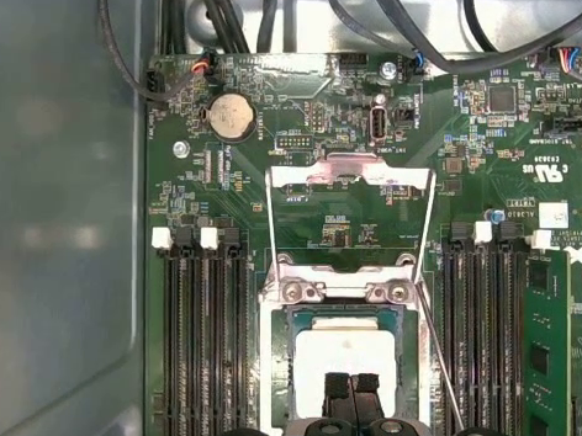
What is the direct line distance between the spot at column 4, row 148 and the spot at column 127, row 249 (cm)? No need to be exact.
9 cm.
What's the camera's distance to the spot at column 4, row 148 (cm)? No need to be exact.
14 cm.
How far away from the viewer does the spot at column 305, row 8 sit (cm)? No need to be exact.
24 cm.
